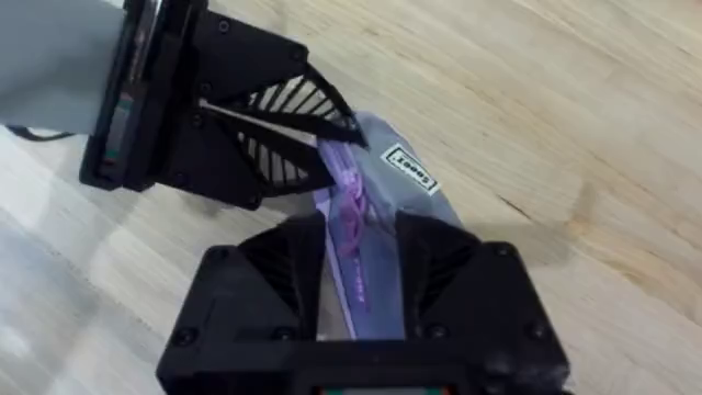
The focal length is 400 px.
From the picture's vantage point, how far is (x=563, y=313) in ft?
0.926

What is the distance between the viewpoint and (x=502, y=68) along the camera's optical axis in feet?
1.014

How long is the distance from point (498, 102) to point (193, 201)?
0.808ft

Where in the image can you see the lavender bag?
(368, 237)

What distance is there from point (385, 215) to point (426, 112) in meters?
0.121

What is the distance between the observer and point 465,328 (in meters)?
0.114

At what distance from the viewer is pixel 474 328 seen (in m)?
0.114

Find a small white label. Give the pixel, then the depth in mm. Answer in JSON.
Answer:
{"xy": [409, 170], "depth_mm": 237}

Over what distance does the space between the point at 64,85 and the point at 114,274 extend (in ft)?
0.647

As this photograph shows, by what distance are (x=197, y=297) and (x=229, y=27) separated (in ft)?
0.411

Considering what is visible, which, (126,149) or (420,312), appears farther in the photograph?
(126,149)

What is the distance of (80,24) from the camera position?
6.05 inches

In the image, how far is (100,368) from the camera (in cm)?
29.9

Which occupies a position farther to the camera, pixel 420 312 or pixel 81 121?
pixel 81 121

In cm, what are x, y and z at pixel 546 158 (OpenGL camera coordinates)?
(14.1, 2.5, -29.7)

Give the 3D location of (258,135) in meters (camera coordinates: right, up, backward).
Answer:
(-0.051, 0.030, -0.210)

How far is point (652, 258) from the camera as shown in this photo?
283mm

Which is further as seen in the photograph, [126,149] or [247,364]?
[126,149]

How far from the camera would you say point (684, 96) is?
29.7 centimetres
